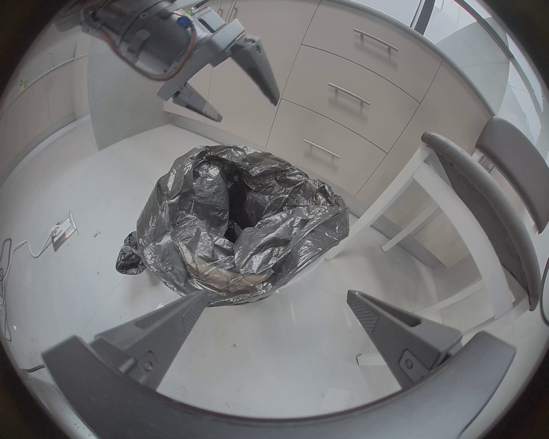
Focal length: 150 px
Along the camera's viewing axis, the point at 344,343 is 30.3 centimetres out.
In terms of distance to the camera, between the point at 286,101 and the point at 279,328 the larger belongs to the point at 286,101.
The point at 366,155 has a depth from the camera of 47.8 centimetres.
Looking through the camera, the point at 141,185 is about 42.1 centimetres away.
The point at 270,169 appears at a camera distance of 24.7 centimetres.
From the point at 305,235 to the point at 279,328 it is 29.0 centimetres.
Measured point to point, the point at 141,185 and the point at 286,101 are 62.4 centimetres apart.
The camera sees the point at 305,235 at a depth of 13.5 centimetres.
